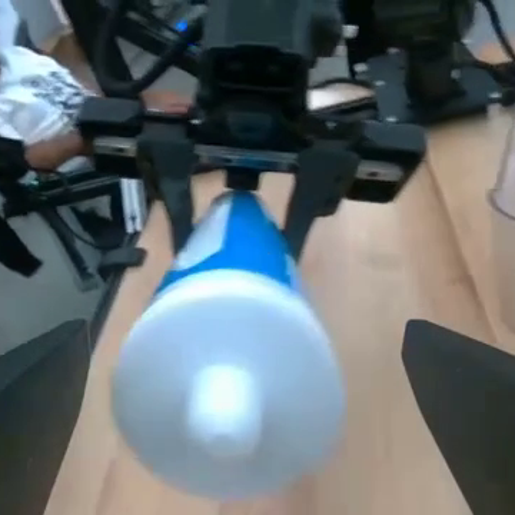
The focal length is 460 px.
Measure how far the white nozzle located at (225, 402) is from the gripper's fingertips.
2.6 cm
